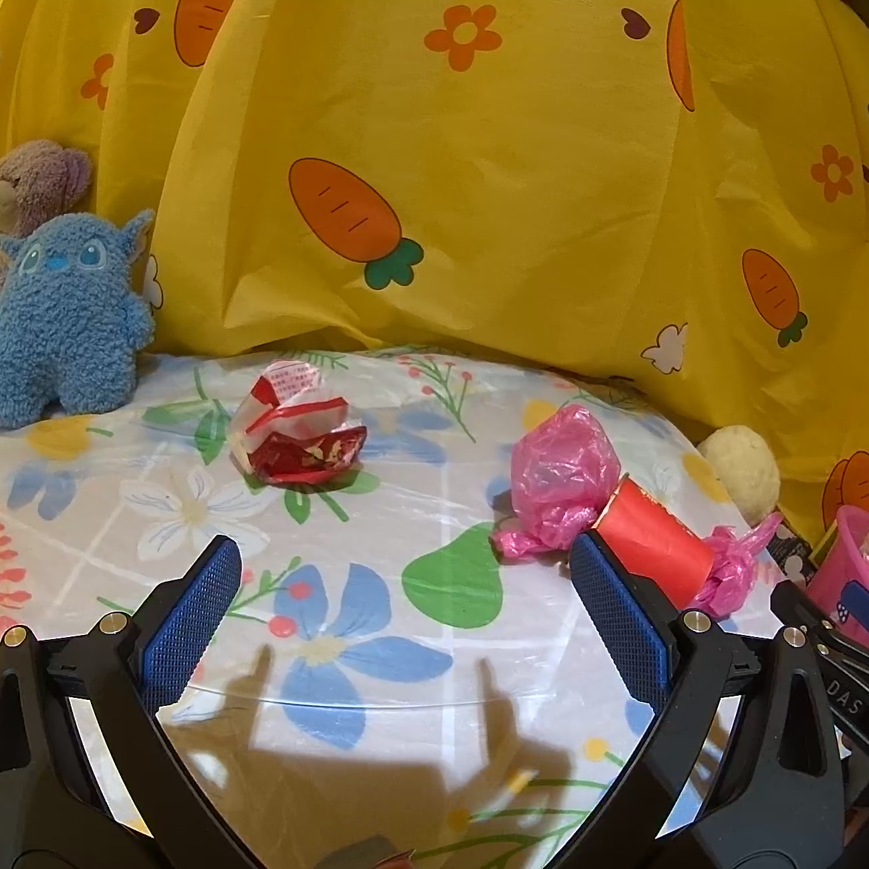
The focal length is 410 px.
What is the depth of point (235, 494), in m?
0.25
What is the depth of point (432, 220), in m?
0.36
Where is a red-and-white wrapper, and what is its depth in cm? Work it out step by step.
Location: (293, 430)
Edge pixels: (246, 397), (350, 467)
Span in the image = √((350 − 246)² + (467 − 397)²) = 125 px
Actual span ≈ 8.0 cm
Depth = focal length × actual span / span in the image = 410 × 8.0 / 125 = 26.2 cm
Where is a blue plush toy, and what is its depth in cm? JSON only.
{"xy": [67, 324], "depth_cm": 24.5}
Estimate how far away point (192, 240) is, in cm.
28.3
